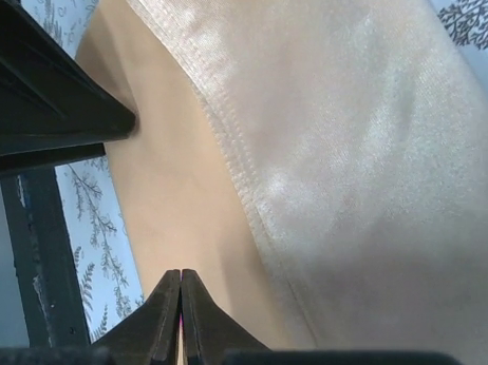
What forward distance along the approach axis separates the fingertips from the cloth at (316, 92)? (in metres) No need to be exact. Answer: Roughly 0.04 metres.
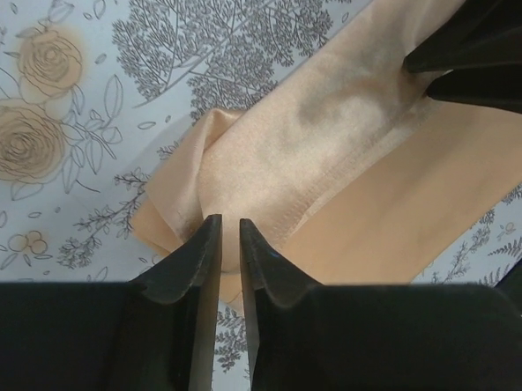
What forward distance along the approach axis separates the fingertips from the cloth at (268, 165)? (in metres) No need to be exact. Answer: Roughly 0.05 metres.
